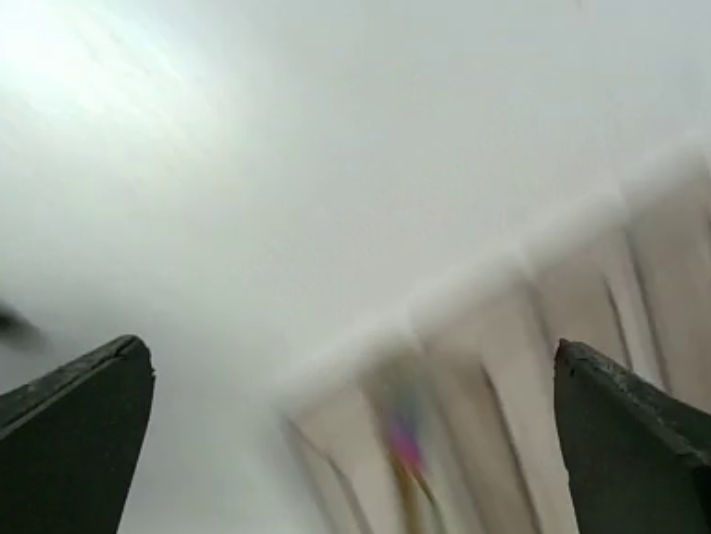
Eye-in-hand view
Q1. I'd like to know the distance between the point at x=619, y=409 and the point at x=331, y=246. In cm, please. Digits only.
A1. 23.6

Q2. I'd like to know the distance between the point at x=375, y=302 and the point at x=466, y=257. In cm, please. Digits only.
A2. 5.6

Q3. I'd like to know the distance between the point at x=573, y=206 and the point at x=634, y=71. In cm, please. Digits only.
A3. 8.6

